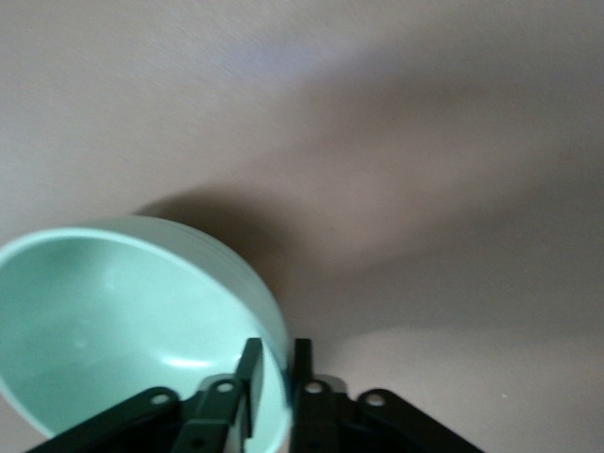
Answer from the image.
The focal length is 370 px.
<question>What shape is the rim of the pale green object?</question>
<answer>The rim is round, looking like an oval from this angle.</answer>
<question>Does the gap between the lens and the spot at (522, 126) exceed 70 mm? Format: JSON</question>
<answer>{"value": true}</answer>
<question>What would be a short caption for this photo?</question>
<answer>Gripper at the edge of a bowl</answer>
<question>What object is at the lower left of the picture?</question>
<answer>A mint-green bowl</answer>
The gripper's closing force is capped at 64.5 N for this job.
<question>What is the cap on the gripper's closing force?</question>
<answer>64.5 N</answer>
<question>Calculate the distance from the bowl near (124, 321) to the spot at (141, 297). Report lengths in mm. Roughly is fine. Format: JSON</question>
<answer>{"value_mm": 17}</answer>
